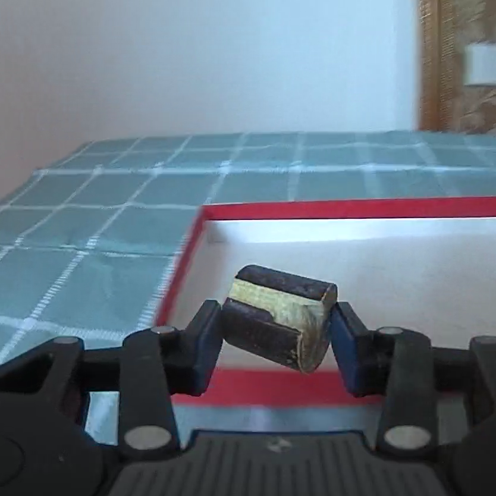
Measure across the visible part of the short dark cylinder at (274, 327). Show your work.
Actual size: about 2.9 cm
Edge pixels: (267, 358), (287, 273)
Size in pixels = sqrt((287 - 267)^2 + (358 - 273)^2) = 87 px
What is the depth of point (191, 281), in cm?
30.9
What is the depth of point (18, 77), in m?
0.775
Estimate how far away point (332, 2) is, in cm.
85.0
